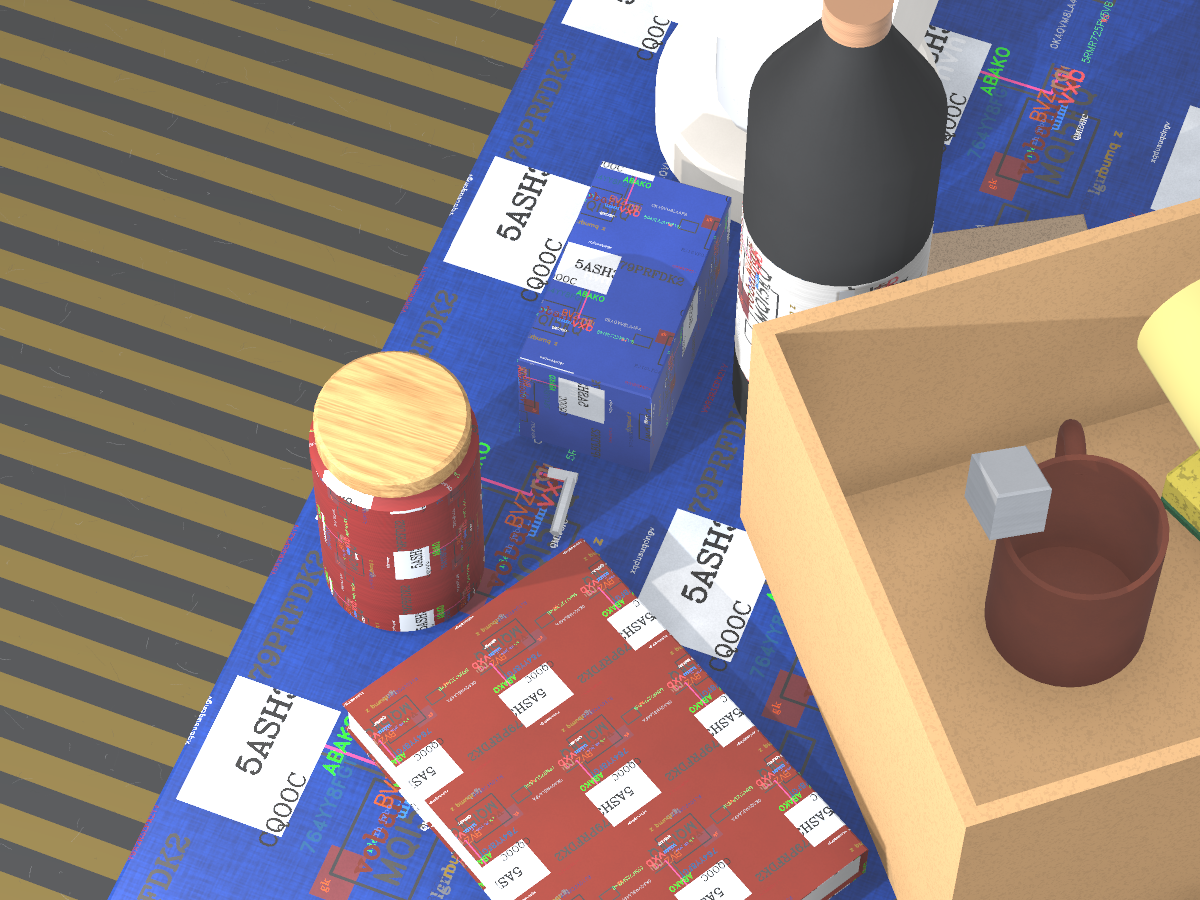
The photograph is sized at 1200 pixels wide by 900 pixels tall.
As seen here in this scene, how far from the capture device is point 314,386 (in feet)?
8.74

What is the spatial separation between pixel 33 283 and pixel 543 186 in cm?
83.2

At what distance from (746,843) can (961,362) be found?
0.24 meters

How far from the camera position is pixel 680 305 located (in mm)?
1841

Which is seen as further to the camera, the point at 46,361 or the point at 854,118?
the point at 46,361

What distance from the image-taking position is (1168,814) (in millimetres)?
1650

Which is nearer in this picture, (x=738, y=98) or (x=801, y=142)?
(x=801, y=142)

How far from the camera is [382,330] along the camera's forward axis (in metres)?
2.69

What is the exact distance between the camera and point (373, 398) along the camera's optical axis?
173.3 cm

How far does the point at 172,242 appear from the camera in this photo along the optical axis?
8.940 ft

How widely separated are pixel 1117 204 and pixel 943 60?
12.4 cm

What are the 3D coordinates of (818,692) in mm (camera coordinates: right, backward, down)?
(102, -1799, 113)

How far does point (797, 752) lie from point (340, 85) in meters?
1.11

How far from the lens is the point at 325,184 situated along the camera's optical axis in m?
2.75

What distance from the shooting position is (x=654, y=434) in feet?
6.08

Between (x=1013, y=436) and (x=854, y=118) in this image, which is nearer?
(x=854, y=118)

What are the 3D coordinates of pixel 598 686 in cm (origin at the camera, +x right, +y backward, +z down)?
(-0.1, -178.6, 10.9)

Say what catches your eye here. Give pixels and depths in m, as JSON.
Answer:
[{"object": "book", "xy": [594, 756], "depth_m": 1.767}, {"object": "block", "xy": [1007, 492], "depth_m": 1.724}]
